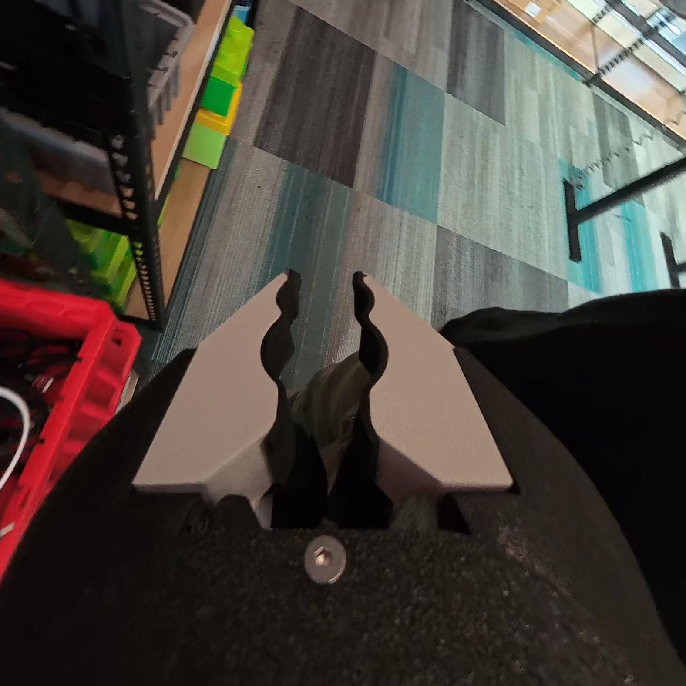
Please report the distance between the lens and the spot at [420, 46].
Approximately 1919 millimeters
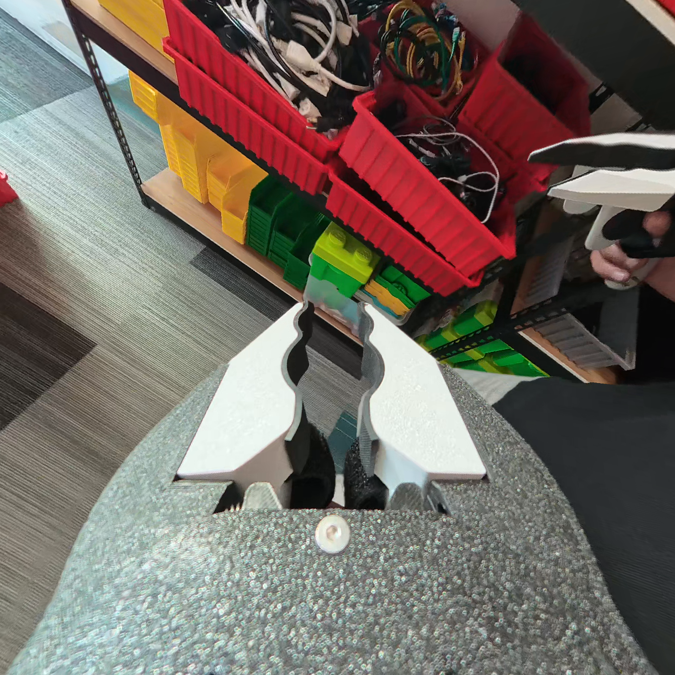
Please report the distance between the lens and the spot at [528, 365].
Approximately 951 millimeters
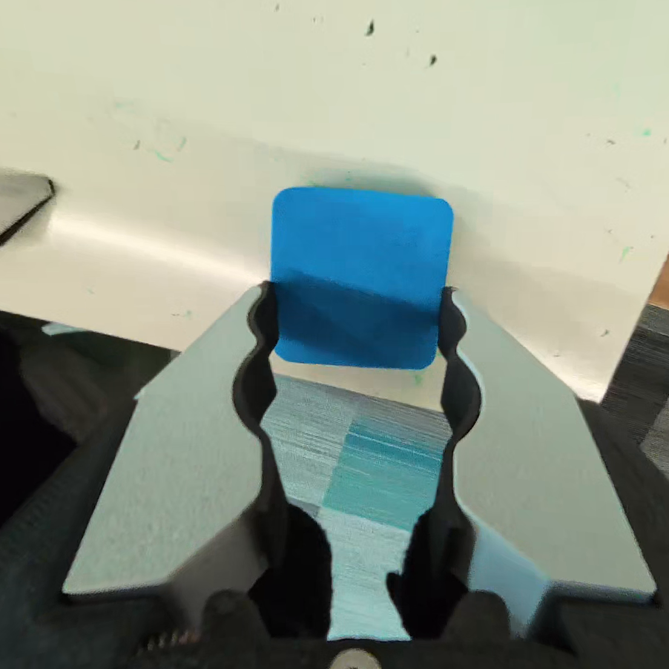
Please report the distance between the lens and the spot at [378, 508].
Approximately 1652 millimeters
